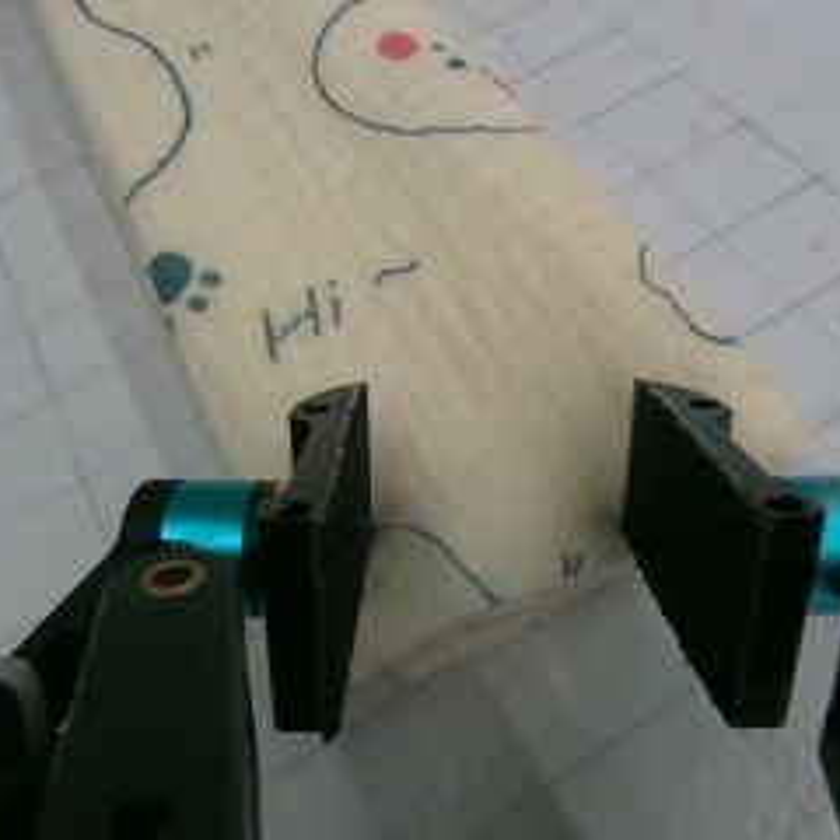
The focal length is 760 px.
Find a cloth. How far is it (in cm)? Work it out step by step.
Position in the image: (383, 246)
Edge pixels: (191, 368), (557, 147)
Apparent span = sqrt((557 - 191)^2 + (368 - 147)^2) = 428 px
Actual span: about 6.5 cm
Distance = focal length * actual span / apparent span = 760 * 6.5 / 428 = 11.5 cm
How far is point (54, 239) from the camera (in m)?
0.158
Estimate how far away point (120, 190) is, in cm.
14.8
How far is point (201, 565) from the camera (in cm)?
6.9
